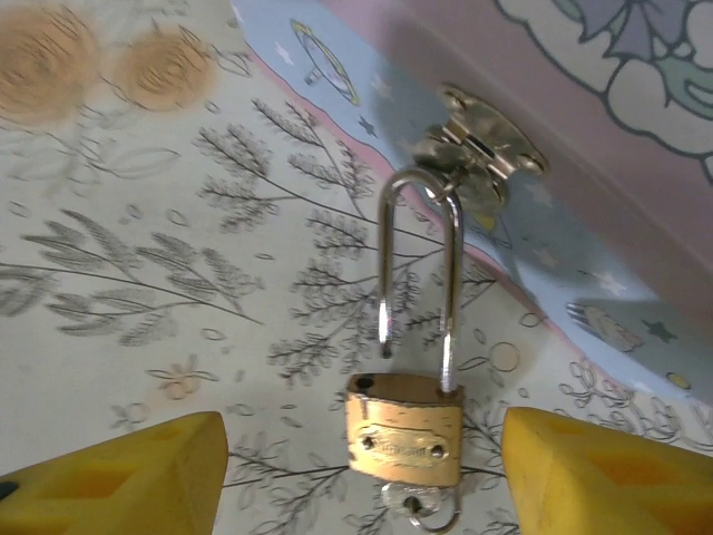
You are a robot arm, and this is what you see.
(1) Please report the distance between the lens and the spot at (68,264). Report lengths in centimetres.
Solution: Around 12.9 centimetres.
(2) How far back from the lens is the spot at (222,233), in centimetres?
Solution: Maybe 13.2 centimetres.
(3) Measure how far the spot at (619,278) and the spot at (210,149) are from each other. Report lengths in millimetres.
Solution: Somewhere around 116 millimetres.
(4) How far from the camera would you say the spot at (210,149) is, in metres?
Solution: I'd estimate 0.135 metres.
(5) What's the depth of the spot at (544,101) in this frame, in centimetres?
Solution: 6.1 centimetres from the camera.
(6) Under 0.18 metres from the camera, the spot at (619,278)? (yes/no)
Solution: yes
